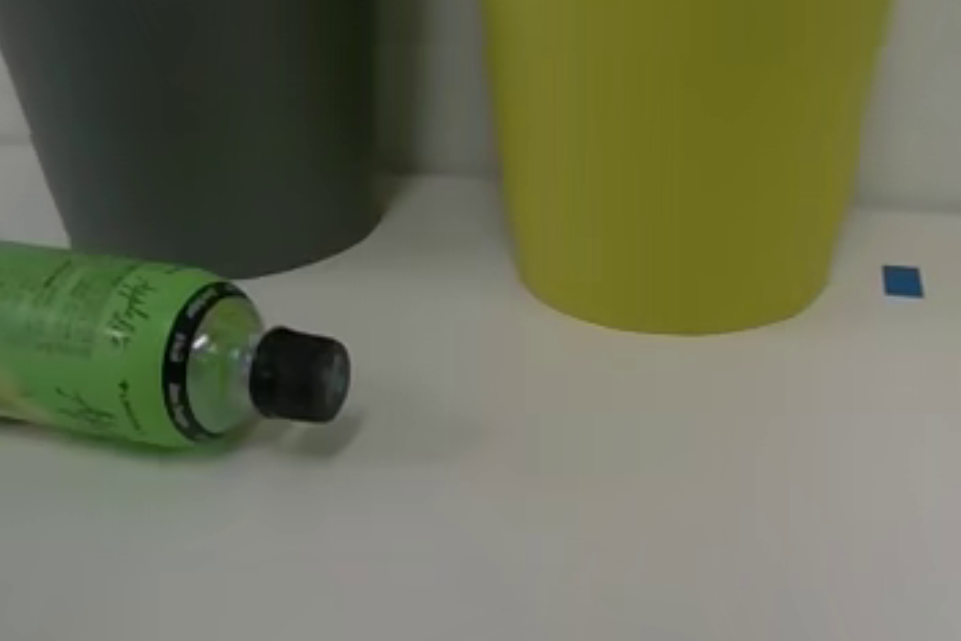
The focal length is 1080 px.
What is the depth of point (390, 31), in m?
0.60
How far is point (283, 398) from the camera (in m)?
0.36
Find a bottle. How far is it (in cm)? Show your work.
Location: (50, 338)
Edge pixels: (147, 445), (173, 267)
Apparent size = √((173 - 147)² + (445 - 267)²) = 180 px
True size ≈ 6.2 cm
Distance = focal length · true size / apparent size = 1080 · 6.2 / 180 = 37.2 cm
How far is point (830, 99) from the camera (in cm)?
43.8
